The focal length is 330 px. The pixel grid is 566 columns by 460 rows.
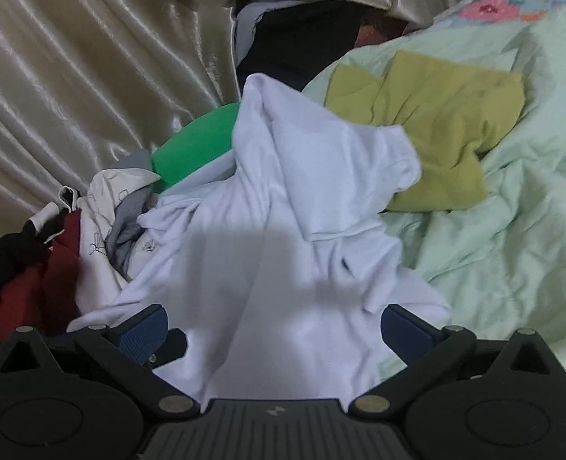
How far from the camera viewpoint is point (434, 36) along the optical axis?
0.451 metres

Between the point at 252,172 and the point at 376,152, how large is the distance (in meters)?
0.123

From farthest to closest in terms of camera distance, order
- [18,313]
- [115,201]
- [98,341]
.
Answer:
[115,201]
[18,313]
[98,341]

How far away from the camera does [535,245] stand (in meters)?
0.252

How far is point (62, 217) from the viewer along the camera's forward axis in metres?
0.403

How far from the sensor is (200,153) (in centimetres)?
46.8

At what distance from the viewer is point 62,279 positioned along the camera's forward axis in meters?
0.308

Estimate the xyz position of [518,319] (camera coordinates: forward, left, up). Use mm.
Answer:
(255, -229, -88)

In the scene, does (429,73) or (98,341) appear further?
(429,73)

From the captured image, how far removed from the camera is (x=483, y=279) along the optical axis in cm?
29.1

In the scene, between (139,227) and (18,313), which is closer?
(18,313)

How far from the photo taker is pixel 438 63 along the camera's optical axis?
395mm

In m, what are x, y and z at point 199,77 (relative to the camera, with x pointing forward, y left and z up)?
(0.614, 0.170, 0.312)

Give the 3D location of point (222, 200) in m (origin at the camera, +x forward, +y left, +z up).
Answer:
(0.335, 0.061, 0.030)

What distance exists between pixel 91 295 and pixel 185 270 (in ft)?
0.382

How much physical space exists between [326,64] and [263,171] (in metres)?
0.382

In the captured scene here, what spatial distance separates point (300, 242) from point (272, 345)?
97 mm

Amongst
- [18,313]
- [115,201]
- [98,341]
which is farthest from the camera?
[115,201]

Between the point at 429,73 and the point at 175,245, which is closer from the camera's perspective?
the point at 175,245

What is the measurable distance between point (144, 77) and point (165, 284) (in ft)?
1.687

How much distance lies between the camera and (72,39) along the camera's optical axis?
491mm

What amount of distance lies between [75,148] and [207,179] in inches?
14.78

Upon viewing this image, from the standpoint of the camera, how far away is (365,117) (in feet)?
1.377
